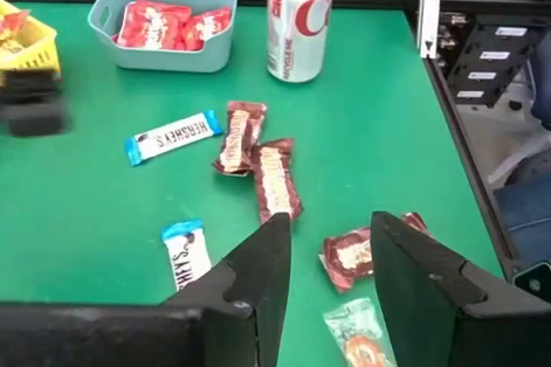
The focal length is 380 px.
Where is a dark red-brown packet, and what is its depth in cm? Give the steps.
Location: (233, 163)
Endpoints: (226, 134), (256, 142)
Apparent size = √((256 − 226)² + (142 − 134)²) = 31 px
Physical size ≈ 3.0 cm
Depth = focal length × physical size / apparent size = 380 × 3.0 / 31 = 36.8 cm
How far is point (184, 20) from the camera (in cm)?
45.2
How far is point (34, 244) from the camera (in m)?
0.313
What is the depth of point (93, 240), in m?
0.319
